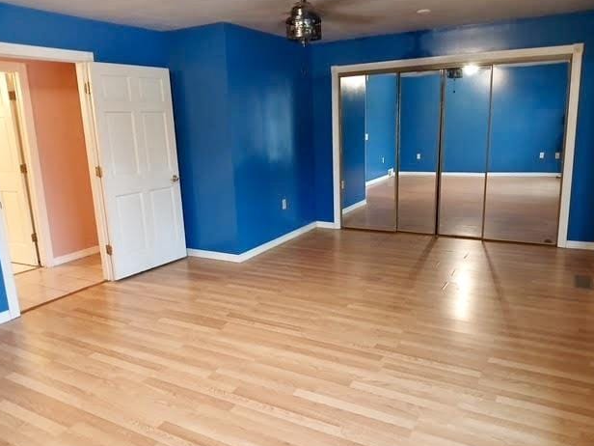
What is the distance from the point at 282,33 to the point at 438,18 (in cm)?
163

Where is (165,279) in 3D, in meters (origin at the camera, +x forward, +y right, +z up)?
(4.30, -1.28, -0.55)

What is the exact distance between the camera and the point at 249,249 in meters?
4.87

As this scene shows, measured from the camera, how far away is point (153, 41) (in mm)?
4499

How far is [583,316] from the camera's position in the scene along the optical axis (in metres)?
3.19

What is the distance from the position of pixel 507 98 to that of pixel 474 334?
3582 millimetres

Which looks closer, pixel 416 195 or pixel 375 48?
pixel 375 48

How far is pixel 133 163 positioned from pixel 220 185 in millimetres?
876

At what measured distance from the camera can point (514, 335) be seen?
9.64ft

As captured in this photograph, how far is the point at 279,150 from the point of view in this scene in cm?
529

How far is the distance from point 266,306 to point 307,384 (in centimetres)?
117

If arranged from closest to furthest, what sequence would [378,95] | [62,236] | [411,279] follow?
1. [411,279]
2. [62,236]
3. [378,95]

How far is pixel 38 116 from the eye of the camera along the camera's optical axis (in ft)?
15.2

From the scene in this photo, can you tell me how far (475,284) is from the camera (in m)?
3.88

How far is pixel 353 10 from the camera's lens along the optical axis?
13.1 ft

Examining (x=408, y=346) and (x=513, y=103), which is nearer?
(x=408, y=346)

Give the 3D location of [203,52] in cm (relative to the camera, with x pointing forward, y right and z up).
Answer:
(441, -92, 169)

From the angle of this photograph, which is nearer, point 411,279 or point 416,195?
point 411,279

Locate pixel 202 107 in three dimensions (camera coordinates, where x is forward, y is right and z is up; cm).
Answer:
(456, -97, 118)

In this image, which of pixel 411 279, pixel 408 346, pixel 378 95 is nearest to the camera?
pixel 408 346

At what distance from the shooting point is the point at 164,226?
468cm

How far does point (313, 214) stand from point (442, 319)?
3224 mm

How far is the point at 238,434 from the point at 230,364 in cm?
66
